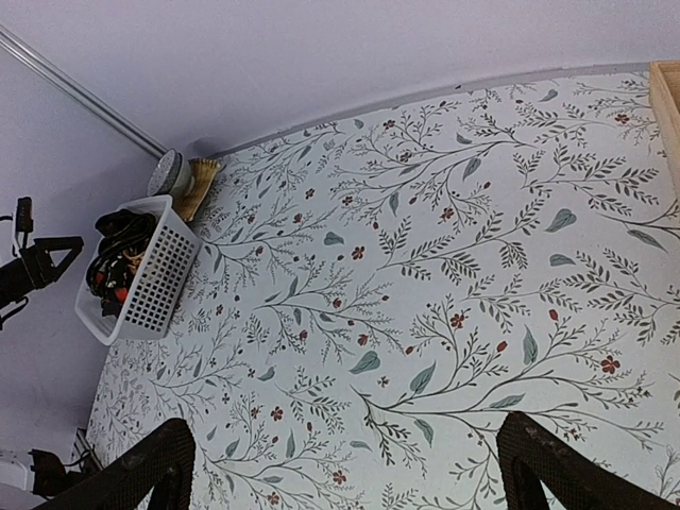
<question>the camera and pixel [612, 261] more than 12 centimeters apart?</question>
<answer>yes</answer>
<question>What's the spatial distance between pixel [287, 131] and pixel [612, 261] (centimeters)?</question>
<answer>~54.7 centimeters</answer>
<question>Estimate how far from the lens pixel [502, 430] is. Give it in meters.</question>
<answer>~0.092 meters</answer>
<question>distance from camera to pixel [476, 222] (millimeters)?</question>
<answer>~335 millimeters</answer>
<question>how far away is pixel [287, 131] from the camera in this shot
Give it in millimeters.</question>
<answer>~623 millimeters</answer>
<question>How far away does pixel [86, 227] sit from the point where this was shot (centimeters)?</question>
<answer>~70.9 centimeters</answer>
